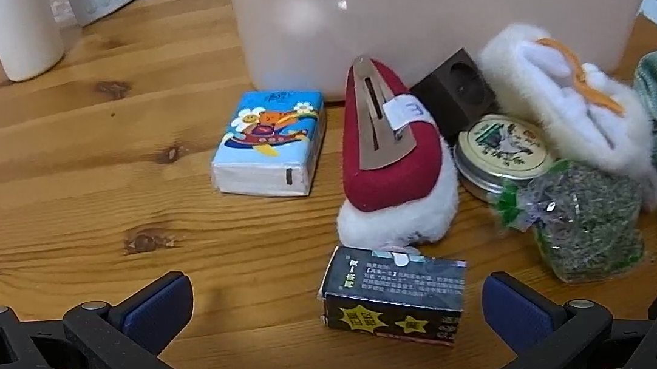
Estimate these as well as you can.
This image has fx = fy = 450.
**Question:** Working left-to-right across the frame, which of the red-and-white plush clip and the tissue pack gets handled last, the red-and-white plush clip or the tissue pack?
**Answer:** The red-and-white plush clip

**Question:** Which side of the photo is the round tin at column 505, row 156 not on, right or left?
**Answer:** Left

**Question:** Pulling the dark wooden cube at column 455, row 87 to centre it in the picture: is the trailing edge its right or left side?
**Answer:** Right

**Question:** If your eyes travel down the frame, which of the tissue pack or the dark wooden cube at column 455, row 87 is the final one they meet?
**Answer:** The tissue pack

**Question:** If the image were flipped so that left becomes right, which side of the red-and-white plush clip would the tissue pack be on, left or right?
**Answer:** Right

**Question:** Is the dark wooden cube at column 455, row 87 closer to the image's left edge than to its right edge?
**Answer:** No

